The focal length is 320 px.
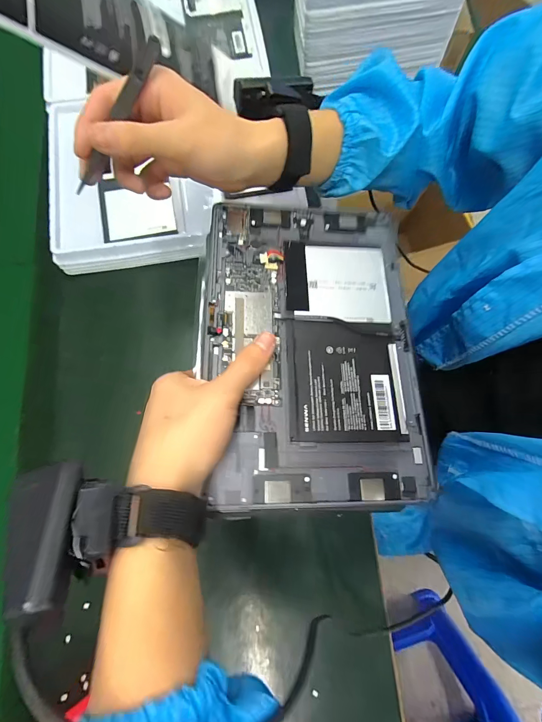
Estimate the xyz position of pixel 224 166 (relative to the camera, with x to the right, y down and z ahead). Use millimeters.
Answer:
(-38, -156, 255)

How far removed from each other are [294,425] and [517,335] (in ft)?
0.573

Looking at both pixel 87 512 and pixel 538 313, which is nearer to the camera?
pixel 87 512

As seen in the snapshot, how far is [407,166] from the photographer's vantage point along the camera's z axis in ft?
1.029

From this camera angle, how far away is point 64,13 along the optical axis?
0.665ft

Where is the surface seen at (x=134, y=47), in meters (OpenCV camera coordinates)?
(-0.102, -0.233, 0.236)

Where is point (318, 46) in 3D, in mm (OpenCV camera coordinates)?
(78, -516, 522)

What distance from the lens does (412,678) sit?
92.9cm

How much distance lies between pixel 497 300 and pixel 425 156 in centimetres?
16.6

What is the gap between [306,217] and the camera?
0.298 meters

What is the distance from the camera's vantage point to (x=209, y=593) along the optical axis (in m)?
0.326

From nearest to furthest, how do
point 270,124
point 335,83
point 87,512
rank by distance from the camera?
point 87,512, point 270,124, point 335,83

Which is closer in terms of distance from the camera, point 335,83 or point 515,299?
point 515,299

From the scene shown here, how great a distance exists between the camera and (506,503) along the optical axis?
0.604ft

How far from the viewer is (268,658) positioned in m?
0.317

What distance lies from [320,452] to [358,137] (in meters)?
0.274

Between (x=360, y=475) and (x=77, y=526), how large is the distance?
0.572ft

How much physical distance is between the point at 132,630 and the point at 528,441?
9.47 inches

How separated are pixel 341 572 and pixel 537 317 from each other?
0.310 m

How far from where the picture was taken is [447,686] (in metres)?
0.914

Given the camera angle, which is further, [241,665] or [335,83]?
[335,83]

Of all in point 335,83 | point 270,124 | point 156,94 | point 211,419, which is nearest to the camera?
point 211,419

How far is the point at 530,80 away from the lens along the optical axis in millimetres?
237
